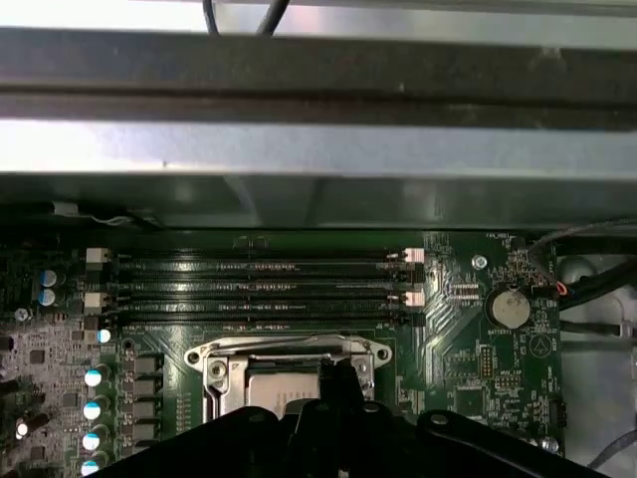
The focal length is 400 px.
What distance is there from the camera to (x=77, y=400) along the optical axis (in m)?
0.19

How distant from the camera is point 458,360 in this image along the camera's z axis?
205mm

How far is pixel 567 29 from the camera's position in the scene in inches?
9.83

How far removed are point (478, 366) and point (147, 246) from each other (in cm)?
18.1

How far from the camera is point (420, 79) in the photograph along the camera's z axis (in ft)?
0.17

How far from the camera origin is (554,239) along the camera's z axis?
7.98 inches

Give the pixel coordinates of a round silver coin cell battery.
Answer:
(508,308)

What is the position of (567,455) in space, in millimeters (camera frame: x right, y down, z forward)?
(143, 119, 222)

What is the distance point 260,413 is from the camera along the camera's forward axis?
112 mm

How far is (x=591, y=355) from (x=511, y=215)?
0.419 feet

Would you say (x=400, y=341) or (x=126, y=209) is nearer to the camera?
(x=126, y=209)

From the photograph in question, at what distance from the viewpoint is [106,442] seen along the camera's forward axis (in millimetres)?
190

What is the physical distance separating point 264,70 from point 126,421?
0.649 feet

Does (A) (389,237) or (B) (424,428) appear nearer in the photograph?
(B) (424,428)

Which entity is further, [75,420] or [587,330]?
[587,330]

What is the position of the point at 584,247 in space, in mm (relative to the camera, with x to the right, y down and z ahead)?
(157, 1, 229)

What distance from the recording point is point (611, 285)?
219 millimetres

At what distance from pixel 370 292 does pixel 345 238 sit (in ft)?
0.10
